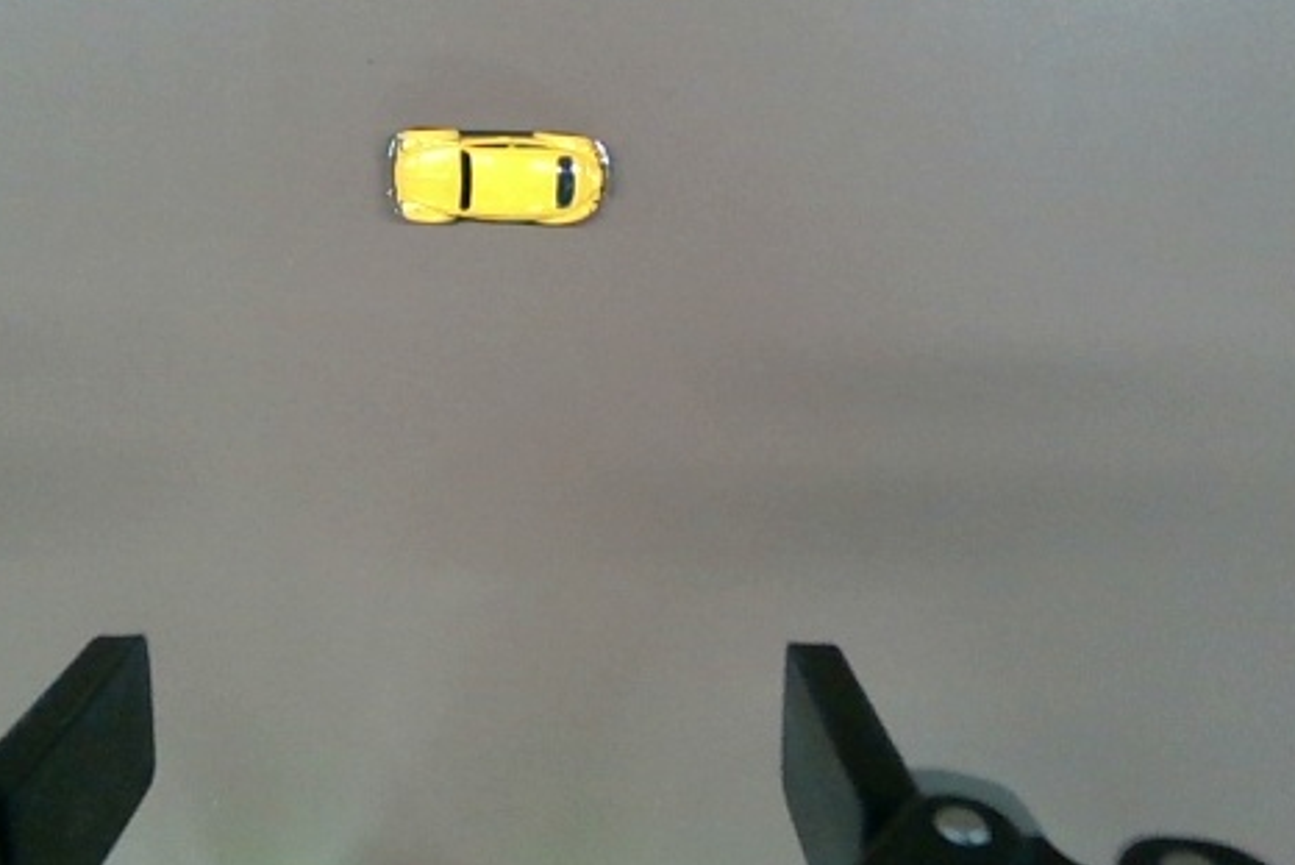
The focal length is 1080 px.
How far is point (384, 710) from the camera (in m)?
0.626
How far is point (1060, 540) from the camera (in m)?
0.620
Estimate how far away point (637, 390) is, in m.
0.594
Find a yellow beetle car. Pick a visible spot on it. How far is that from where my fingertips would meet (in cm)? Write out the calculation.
Where the fingertips would meet: at (478, 666), depth ≈ 16.4 cm
Yellow beetle car: at (451, 173), depth ≈ 54.3 cm
Forward = object depth − fingertip depth = 54.3 − 16.4 = 37.9 cm
Right of the fingertips ≈ -3.8 cm
Down from the fingertips ≈ -11.0 cm
Total distance = √(forward² + right² + down²) = √(37.9² + (-3.8)² + (-11.0)²) = 39.6 cm
